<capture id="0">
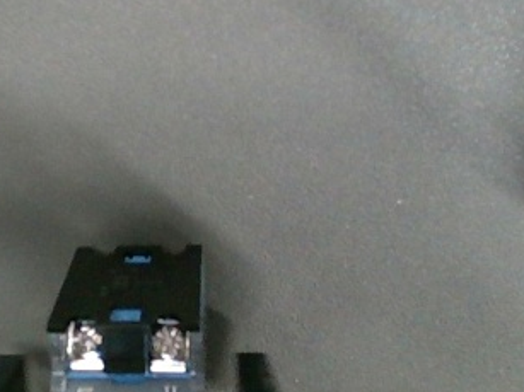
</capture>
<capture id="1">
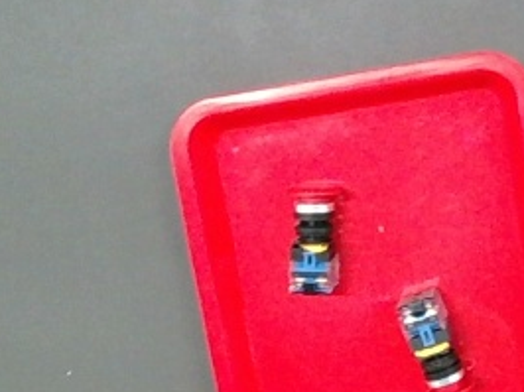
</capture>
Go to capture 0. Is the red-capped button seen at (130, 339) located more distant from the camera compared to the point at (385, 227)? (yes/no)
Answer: No
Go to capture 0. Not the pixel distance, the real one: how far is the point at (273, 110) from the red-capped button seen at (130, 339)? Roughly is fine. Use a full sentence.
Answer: As the crow flies, the point at (273, 110) to the red-capped button seen at (130, 339) is 56 mm.
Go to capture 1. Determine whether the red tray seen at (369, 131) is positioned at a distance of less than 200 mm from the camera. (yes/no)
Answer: No
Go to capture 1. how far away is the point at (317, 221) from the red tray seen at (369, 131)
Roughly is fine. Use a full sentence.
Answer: distance from the red tray seen at (369, 131) to the point at (317, 221) is roughly 78 mm
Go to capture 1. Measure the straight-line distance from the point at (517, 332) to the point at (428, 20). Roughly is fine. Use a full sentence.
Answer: The estimated distance from the point at (428, 20) to the point at (517, 332) is 239 mm.
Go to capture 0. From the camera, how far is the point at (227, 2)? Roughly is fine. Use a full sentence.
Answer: The point at (227, 2) lies at roughly 132 mm from the camera.
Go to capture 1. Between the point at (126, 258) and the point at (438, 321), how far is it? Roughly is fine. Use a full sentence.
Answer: The straight-line distance between the point at (438, 321) and the point at (126, 258) is 249 mm.
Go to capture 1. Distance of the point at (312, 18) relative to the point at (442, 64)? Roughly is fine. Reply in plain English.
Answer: Straight-line distance, the point at (442, 64) to the point at (312, 18): 104 mm.
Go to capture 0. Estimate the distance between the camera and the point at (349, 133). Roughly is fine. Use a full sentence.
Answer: The depth of the point at (349, 133) is 145 mm.
